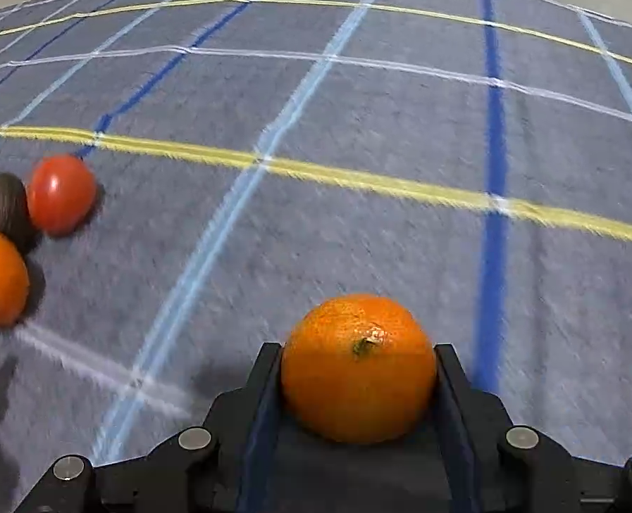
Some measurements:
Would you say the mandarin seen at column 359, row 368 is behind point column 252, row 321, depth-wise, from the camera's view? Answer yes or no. no
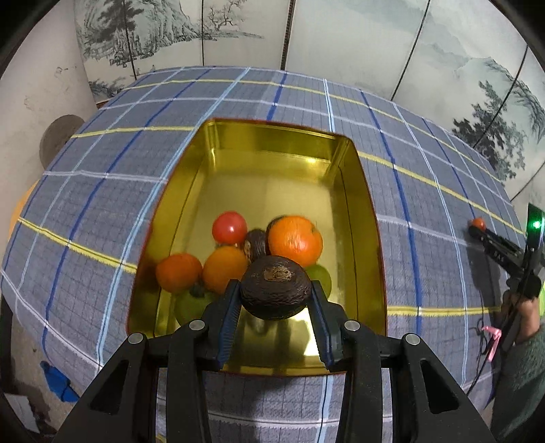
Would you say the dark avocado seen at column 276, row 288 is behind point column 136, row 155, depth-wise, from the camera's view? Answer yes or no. no
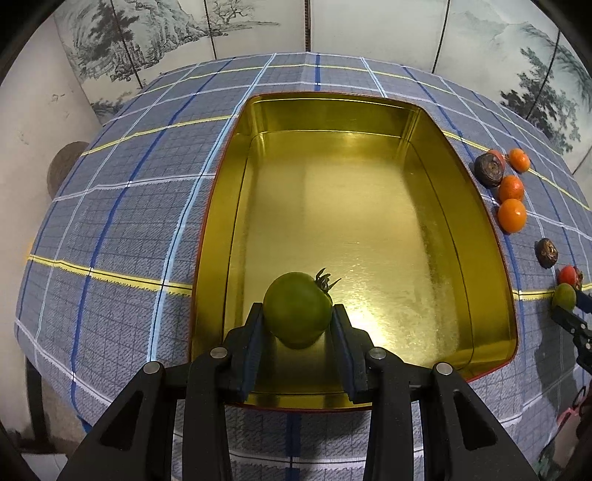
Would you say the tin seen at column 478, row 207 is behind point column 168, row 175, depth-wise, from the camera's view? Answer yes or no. no
